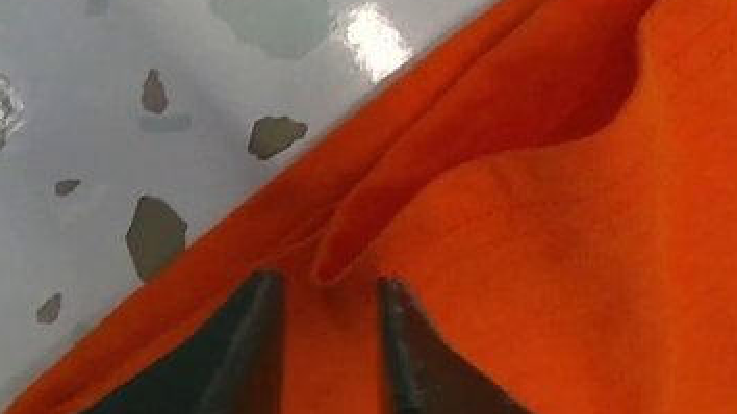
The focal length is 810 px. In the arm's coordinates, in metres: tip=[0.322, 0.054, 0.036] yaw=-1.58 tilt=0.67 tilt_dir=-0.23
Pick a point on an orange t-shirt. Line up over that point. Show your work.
Orange t-shirt: at (602, 188)
Spot straight below the gripper: (317, 263)
Gap right in the image ~ 0.061 m
Gap up in the image ~ 0.014 m
Image right, in the arm's axes = (cos(yaw), sin(yaw)) = (cos(-1.58), sin(-1.58)) = (-0.009, -1.000)
Image up, in the arm's axes = (-sin(yaw), cos(yaw)) = (1.000, -0.009)
Move = gap right * image right + gap up * image up = 0.061 * (-0.009, -1.000) + 0.014 * (1.000, -0.009) = (0.013, -0.061) m
Goal = tip + move = (0.322, 0.054) + (0.013, -0.061) = (0.335, -0.007) m
Length of the move = sqrt(0.013**2 + (-0.061)**2) = 0.062 m
Lined up before moving (within 0.02 m)? 0.062 >= 0.02, so no
